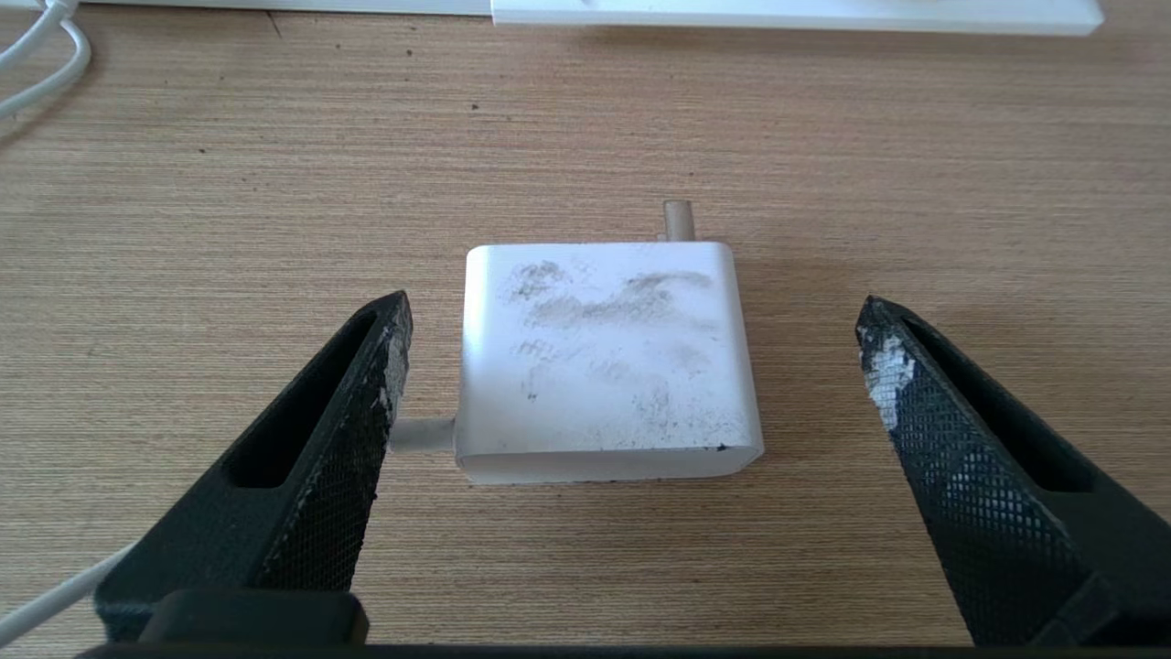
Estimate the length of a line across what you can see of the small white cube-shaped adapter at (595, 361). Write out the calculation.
Real span ~ 5.7 cm
Opposite edges: (462, 364), (748, 359)
Apparent span = sqrt((748 - 462)**2 + (364 - 359)**2) = 286 px
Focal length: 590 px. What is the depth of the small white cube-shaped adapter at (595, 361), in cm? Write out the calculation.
Depth = focal length * real span / apparent span = 590 * 5.7 / 286 = 11.8 cm
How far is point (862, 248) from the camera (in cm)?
18.0
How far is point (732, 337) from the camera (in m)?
0.119
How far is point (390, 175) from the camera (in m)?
0.176
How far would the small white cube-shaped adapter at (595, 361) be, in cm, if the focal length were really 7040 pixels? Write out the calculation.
Depth = focal length * real span / apparent span = 7040 * 5.7 / 286 = 140.3 cm
